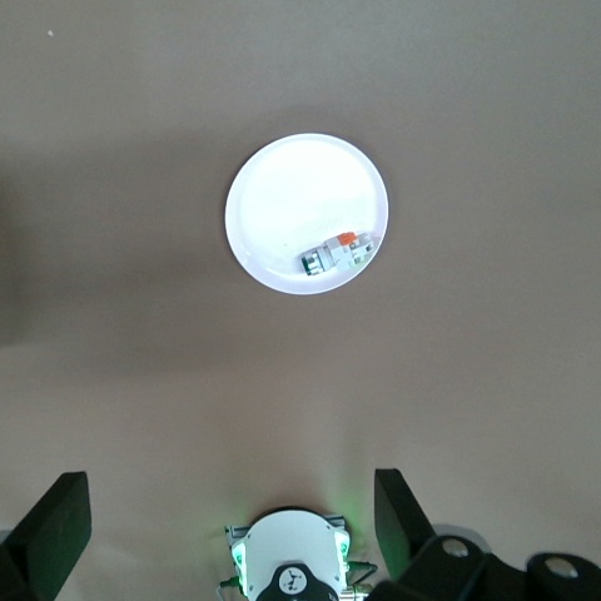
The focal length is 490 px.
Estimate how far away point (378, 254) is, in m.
0.59
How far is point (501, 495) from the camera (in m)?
0.76
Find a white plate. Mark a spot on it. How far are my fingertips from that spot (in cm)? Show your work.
Where the fingertips would meet: pixel (232, 478), depth ≈ 16.4 cm
White plate: pixel (309, 188), depth ≈ 54.6 cm
Forward = object depth - fingertip depth = 54.6 - 16.4 = 38.2 cm
Right of the fingertips ≈ 6.2 cm
Down from the fingertips ≈ -18.8 cm
Distance = √(forward² + right² + down²) = √(38.2² + 6.2² + (-18.8)²) = 43.0 cm
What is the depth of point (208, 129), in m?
0.52
